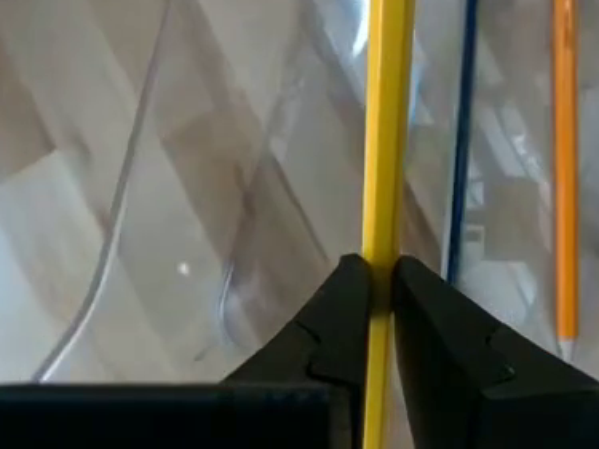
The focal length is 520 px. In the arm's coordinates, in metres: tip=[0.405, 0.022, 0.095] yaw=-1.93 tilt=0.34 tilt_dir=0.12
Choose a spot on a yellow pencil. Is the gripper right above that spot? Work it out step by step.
Yellow pencil: pixel (390, 77)
Going straight down, the gripper lands at: (410, 227)
Offset right in the picture ≈ 0.001 m
Offset up in the picture ≈ 0.040 m
Picture right, in the arm's axes = (cos(yaw), sin(yaw)) = (cos(-1.93), sin(-1.93)) = (-0.352, -0.936)
Picture up, in the arm's axes = (-sin(yaw), cos(yaw)) = (0.936, -0.352)
Move = offset right · picture right + offset up · picture up = 0.001 · (-0.352, -0.936) + 0.040 · (0.936, -0.352) = (0.037, -0.015) m
Target = tip + move = (0.405, 0.022) + (0.037, -0.015) = (0.442, 0.007) m
Distance to move = √(0.037² + (-0.015)²) = 0.040 m
Lined up (within 0.02 m)? 0.040 ≥ 0.02, so no
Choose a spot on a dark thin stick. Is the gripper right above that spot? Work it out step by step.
Dark thin stick: pixel (462, 109)
Going straight down, the gripper lands at: (410, 227)
Offset right in the picture ≈ 0.020 m
Offset up in the picture ≈ 0.048 m
Picture right, in the arm's axes = (cos(yaw), sin(yaw)) = (cos(-1.93), sin(-1.93)) = (-0.352, -0.936)
Picture up, in the arm's axes = (-sin(yaw), cos(yaw)) = (0.936, -0.352)
Move = offset right · picture right + offset up · picture up = 0.020 · (-0.352, -0.936) + 0.048 · (0.936, -0.352) = (0.038, -0.036) m
Target = tip + move = (0.405, 0.022) + (0.038, -0.036) = (0.443, -0.014) m
Distance to move = √(0.038² + (-0.036)²) = 0.052 m
Lined up (within 0.02 m)? 0.052 ≥ 0.02, so no
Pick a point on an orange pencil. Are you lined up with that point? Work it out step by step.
Orange pencil: pixel (563, 125)
Going straight down, the gripper lands at: (410, 227)
Offset right in the picture ≈ 0.059 m
Offset up in the picture ≈ 0.041 m
Picture right, in the arm's axes = (cos(yaw), sin(yaw)) = (cos(-1.93), sin(-1.93)) = (-0.352, -0.936)
Picture up, in the arm's axes = (-sin(yaw), cos(yaw)) = (0.936, -0.352)
Move = offset right · picture right + offset up · picture up = 0.059 · (-0.352, -0.936) + 0.041 · (0.936, -0.352) = (0.018, -0.070) m
Target = tip + move = (0.405, 0.022) + (0.018, -0.070) = (0.423, -0.048) m
Distance to move = √(0.018² + (-0.070)²) = 0.072 m
Lined up (within 0.02 m)? 0.072 ≥ 0.02, so no
